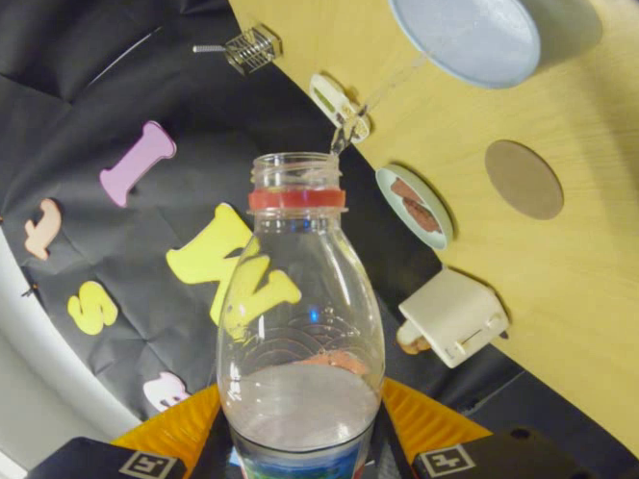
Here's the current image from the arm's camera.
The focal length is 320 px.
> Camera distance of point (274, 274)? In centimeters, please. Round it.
Measured from the camera, point (274, 274) is 9 cm away.
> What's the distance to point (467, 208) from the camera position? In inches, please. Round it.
From where the picture was taken, point (467, 208) is about 16 in away.
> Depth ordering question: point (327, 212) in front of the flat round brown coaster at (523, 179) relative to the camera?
yep
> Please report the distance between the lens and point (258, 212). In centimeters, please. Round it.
From the viewpoint of this photo, point (258, 212) is 10 cm away.
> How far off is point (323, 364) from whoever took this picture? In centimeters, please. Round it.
Point (323, 364) is at a depth of 9 cm.
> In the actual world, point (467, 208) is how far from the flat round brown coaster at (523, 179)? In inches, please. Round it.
As the crow flies, point (467, 208) to the flat round brown coaster at (523, 179) is 7 in.
